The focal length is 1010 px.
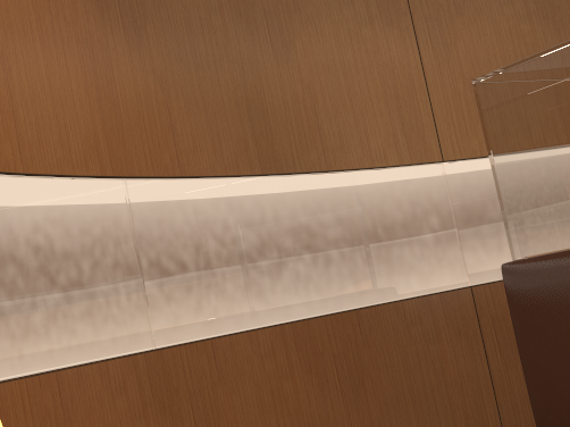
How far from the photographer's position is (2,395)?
184 cm

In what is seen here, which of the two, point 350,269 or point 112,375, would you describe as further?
point 350,269

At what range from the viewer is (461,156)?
330cm

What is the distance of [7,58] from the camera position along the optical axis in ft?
6.77

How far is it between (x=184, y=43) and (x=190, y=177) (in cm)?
37

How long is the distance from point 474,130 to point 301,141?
743mm

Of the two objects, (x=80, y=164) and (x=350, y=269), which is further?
(x=350, y=269)

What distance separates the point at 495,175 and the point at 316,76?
61 centimetres

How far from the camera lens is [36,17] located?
2.18 m

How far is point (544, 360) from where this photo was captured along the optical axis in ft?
8.63

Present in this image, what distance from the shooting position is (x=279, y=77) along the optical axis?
2.88 meters

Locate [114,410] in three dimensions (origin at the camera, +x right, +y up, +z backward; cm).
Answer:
(-36, -42, -212)

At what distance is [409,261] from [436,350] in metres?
0.28

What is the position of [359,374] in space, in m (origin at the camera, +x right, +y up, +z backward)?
(0.21, -0.45, -2.85)

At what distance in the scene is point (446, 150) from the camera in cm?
327

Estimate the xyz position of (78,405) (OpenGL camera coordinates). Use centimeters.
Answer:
(-42, -39, -203)

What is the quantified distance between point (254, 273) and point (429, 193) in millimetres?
801

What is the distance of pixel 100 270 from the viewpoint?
7.18 feet

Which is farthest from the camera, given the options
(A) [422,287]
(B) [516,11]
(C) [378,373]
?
(B) [516,11]

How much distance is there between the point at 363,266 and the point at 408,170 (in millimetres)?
382

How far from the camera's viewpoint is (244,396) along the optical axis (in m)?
2.51

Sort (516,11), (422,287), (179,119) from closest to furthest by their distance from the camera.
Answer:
(179,119) < (422,287) < (516,11)

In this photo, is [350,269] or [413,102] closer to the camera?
[350,269]
